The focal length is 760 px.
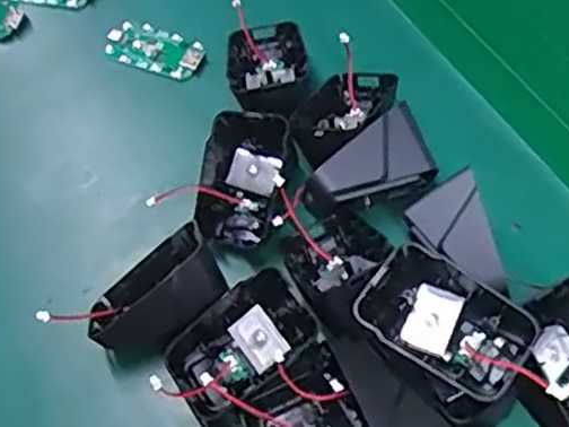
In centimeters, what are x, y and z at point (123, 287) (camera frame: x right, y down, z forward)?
(-8.2, 3.8, 38.7)

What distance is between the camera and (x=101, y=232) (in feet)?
1.350

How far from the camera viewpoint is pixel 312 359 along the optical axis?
0.350 m

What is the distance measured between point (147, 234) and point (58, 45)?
0.164m

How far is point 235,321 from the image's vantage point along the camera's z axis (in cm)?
36.2

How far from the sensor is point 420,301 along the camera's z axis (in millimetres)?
331

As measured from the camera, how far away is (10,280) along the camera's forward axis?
0.397m

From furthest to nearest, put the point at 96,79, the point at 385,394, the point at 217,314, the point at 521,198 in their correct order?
the point at 96,79
the point at 521,198
the point at 217,314
the point at 385,394

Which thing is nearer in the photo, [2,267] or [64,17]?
[2,267]

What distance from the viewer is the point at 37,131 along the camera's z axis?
1.465 ft

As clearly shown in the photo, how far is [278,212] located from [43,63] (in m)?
0.203

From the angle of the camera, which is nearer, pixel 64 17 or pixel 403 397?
pixel 403 397

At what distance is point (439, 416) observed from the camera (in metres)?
0.321

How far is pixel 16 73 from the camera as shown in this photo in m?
0.474

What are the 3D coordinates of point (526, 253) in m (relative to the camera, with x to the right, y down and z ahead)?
(0.127, 0.021, 0.395)

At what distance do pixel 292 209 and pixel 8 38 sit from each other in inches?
9.67

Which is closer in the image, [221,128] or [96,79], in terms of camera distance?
[221,128]

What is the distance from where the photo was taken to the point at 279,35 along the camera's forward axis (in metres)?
0.456

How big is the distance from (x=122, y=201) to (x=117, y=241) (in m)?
0.025

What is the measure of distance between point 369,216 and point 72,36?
233 millimetres

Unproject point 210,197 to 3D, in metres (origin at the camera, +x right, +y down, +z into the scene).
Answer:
(-0.039, -0.009, 0.400)

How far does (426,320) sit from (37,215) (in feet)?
0.723

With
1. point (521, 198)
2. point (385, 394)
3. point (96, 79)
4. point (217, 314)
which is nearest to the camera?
point (385, 394)
